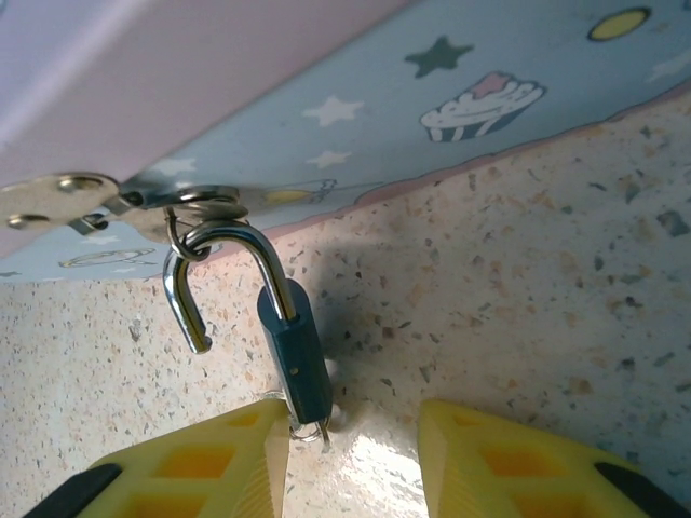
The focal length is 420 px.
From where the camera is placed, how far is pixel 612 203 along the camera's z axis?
7.5 cm

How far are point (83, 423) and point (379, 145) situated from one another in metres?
0.192

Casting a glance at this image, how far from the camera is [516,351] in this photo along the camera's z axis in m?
0.084

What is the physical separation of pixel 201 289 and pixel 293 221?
5.4 cm

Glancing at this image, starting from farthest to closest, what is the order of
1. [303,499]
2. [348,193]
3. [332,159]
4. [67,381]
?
[67,381] → [303,499] → [348,193] → [332,159]

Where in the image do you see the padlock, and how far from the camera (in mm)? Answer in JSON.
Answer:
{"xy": [294, 345], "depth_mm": 89}

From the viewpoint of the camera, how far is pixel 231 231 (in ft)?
0.253

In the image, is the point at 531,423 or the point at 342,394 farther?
the point at 342,394

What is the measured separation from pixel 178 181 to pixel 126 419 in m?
0.140

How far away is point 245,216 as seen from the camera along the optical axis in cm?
8.7

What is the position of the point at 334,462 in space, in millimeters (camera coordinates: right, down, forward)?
(-3, 51, 108)

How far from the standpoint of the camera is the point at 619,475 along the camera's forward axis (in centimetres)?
6.1

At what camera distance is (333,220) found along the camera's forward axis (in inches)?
4.30

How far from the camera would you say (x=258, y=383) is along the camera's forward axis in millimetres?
124

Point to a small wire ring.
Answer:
(311,435)

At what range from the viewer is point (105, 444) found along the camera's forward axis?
17.4cm

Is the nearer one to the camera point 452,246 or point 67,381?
point 452,246

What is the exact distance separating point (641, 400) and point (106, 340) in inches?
7.16

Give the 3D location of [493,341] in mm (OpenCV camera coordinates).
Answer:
(30, 16, 86)
